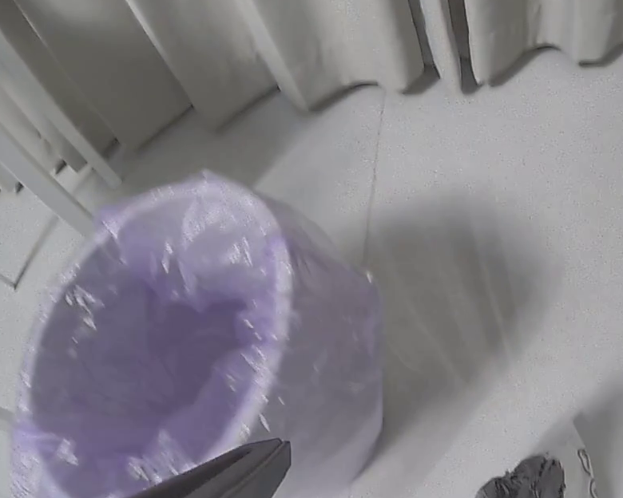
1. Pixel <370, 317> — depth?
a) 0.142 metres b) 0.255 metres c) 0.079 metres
b
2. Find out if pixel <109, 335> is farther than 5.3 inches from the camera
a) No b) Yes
b
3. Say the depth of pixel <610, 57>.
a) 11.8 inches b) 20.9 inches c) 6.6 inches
b
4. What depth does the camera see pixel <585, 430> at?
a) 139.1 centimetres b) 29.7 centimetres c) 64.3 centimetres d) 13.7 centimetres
b
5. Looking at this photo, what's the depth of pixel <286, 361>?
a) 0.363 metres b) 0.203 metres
b
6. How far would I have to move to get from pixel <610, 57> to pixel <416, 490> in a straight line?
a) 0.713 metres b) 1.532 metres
a
